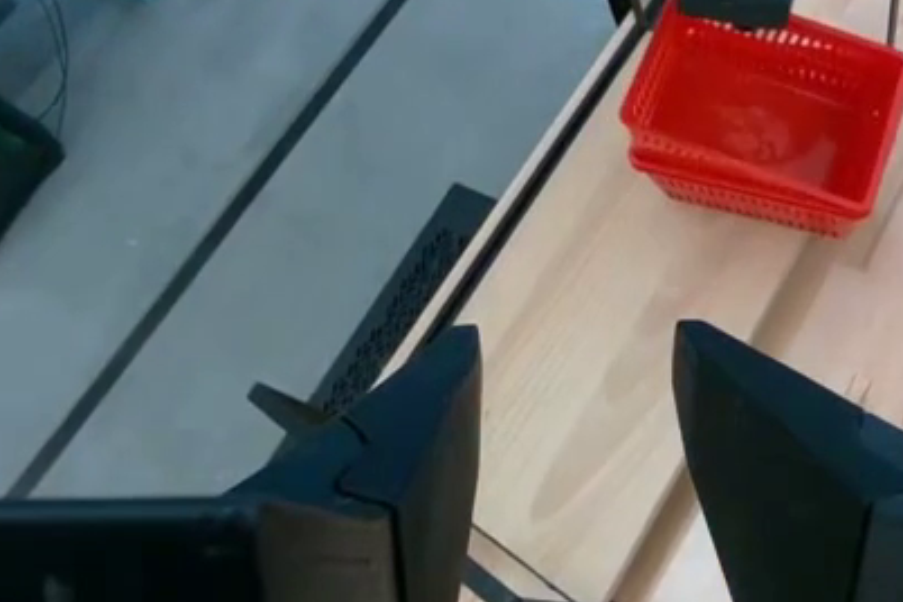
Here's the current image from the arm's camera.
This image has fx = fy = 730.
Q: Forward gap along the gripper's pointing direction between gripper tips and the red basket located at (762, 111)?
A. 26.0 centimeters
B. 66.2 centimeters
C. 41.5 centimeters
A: C
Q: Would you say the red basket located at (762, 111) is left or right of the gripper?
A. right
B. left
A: A
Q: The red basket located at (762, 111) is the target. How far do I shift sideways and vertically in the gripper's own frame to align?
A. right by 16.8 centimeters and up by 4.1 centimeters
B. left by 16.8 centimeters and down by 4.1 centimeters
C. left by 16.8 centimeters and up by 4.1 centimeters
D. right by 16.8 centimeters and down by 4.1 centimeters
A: D
